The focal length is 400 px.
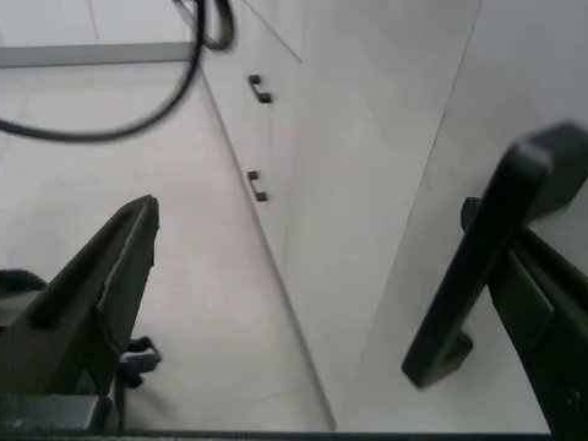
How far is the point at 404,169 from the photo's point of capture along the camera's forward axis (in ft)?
1.119

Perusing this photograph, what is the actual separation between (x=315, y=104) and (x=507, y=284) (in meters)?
0.469

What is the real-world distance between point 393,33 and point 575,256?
0.229 m

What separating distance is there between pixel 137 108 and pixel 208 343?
118.2 centimetres

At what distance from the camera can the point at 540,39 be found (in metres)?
0.208

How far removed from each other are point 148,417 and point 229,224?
1.741 ft

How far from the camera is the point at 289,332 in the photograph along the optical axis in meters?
0.855

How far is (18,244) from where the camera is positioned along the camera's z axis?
1.016 metres

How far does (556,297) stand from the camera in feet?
0.276

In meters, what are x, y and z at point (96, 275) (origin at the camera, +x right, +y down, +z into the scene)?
(-0.044, 0.012, 0.087)

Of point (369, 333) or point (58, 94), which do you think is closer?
point (369, 333)

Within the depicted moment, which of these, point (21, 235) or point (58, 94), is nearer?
point (21, 235)

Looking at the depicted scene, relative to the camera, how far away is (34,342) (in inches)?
2.76

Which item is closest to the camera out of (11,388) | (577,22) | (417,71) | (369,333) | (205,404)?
(11,388)

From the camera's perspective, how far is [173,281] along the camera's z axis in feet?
3.079

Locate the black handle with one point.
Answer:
[494,251]

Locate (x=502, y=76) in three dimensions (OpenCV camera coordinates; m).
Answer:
(0.120, -0.083, 0.233)

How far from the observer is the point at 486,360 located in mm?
262
